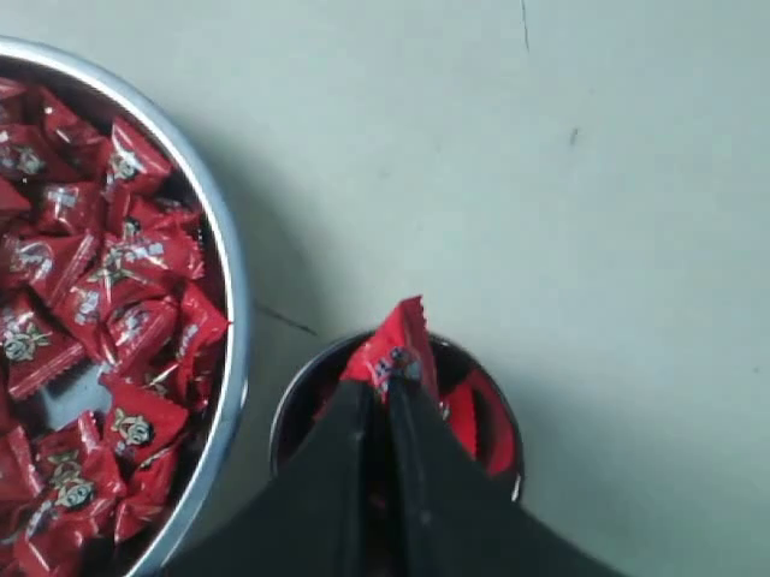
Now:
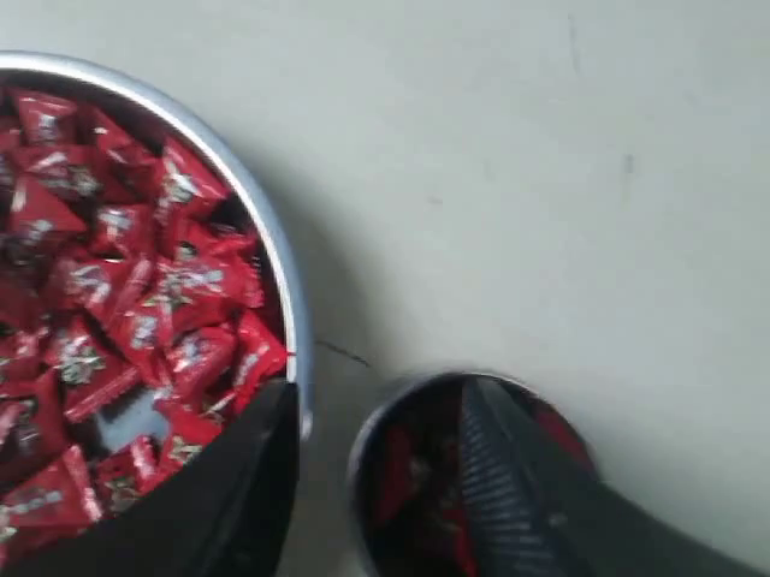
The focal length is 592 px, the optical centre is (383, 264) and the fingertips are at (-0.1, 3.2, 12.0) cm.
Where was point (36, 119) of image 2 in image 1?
out of view
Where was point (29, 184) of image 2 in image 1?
out of view
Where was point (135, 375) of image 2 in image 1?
[80, 350]
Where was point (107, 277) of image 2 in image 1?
[50, 253]
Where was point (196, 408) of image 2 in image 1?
[138, 380]
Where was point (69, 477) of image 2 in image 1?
[11, 455]
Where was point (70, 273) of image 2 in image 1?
[15, 251]
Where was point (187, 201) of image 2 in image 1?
[132, 177]
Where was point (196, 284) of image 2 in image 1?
[137, 257]
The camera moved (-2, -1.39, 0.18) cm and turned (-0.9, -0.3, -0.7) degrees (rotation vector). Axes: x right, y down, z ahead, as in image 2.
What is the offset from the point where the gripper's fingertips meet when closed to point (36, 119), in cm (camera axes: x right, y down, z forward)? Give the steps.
Same point in image 1: out of view, so can't triangulate
Depth by eye ≈ 22.9 cm
Right of the camera ≈ -13.3 cm
Down from the camera ≈ -5.5 cm
Offset = (right, down, depth) − fingertips = (-13.3, -5.5, 22.9) − (-0.1, 3.2, 12.0) = (-13.2, -8.7, 10.9) cm
Between the fingers? no
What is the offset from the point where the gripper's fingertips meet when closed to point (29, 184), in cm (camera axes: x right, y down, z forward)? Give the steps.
Same point in image 1: out of view, so can't triangulate
Depth by eye ≈ 22.7 cm
Right of the camera ≈ -13.4 cm
Down from the camera ≈ -3.0 cm
Offset = (right, down, depth) − fingertips = (-13.4, -3.0, 22.7) − (-0.1, 3.2, 12.0) = (-13.3, -6.2, 10.7) cm
Between the fingers? no
